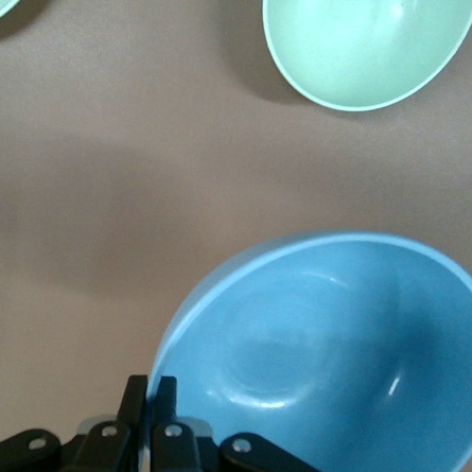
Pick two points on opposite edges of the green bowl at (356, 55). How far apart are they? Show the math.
Real size ≈ 11.6 cm
Edge pixels: (272, 55), (452, 55)
Apparent size = 452 - 272 = 180 px
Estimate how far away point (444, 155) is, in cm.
34.2
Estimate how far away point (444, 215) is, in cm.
35.9
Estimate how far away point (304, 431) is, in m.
0.204
